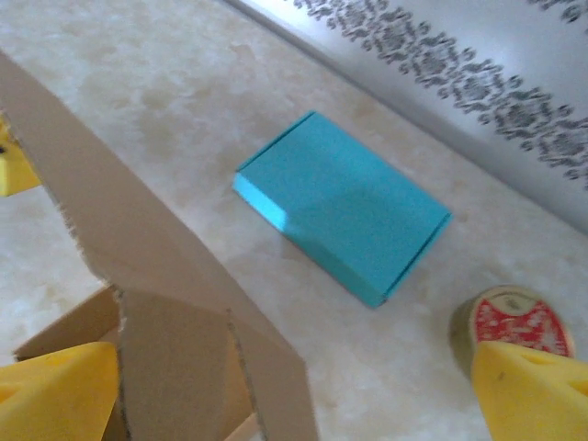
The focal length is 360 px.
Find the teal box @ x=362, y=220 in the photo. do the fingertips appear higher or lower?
lower

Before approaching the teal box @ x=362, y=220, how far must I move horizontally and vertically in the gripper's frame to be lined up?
right by 2.7 in, then down by 3.3 in

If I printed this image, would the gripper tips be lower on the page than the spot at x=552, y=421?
no

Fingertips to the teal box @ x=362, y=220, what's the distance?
11.2 in

